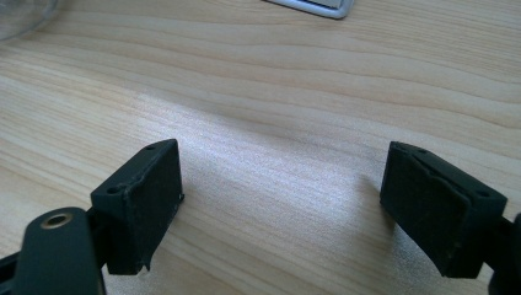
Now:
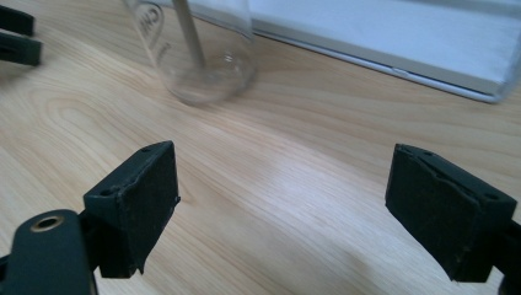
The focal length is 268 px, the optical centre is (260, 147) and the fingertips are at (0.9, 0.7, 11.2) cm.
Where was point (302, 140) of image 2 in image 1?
[122, 81]
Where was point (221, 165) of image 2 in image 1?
[10, 126]
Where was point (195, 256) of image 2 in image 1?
out of view
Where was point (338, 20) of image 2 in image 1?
out of view
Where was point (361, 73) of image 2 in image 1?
out of view
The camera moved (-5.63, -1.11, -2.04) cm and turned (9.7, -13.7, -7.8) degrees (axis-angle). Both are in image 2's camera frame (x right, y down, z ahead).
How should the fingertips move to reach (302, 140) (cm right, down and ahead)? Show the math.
In image 1: (122, 81)
Lens distortion: small
Corrected for the turn = (122, 81) rotated by (-9.7, 13.7, 7.8) degrees = (204, 119)
Shift in x = 204 − 302 = -98 px
Pixels from centre = 204 − 260 = -56 px
Depth = (focal length × move right − pixels from centre × move ahead) ÷ shift = (268 × (-5.63) − (-56) × (-2.04)) ÷ (-98) = (-1508.84 − 114.24) ÷ (-98) = -1623.08 ÷ (-98) = 16.6 cm
Right of the camera = (x − centre x) × depth ÷ focal length = (302 − 260) × 16.6 ÷ 268 = 2.6 cm
Down from the camera = (y − centre y) × depth ÷ focal length = (140 − 147) × 16.6 ÷ 268 = -0.4 cm
From the fingertips = (right, down, depth) − fingertips = (2.6, -0.4, 16.6) − (0.9, 0.7, 11.2) = (1.7, -1.1, 5.4) cm
Between the fingers? no
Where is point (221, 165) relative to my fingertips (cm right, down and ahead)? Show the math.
In image 1: (10, 126)
Lens distortion: small
Corrected for the turn = (10, 126) rotated by (-9.7, 13.7, 7.8) degrees = (112, 147)
Shift in x = 112 − 221 = -109 px
Pixels from centre = 112 − 260 = -148 px
Depth = (focal length × move right − pixels from centre × move ahead) ÷ shift = (268 × (-5.63) − (-148) × (-2.04)) ÷ (-109) = (-1508.84 − 301.92) ÷ (-109) = -1810.76 ÷ (-109) = 16.6 cm
Right of the camera = (x − centre x) × depth ÷ focal length = (221 − 260) × 16.6 ÷ 268 = -2.4 cm
Down from the camera = (y − centre y) × depth ÷ focal length = (165 − 147) × 16.6 ÷ 268 = 1.1 cm
From the fingertips = (right, down, depth) − fingertips = (-2.4, 1.1, 16.6) − (0.9, 0.7, 11.2) = (-3.3, 0.4, 5.4) cm
Between the fingers? no
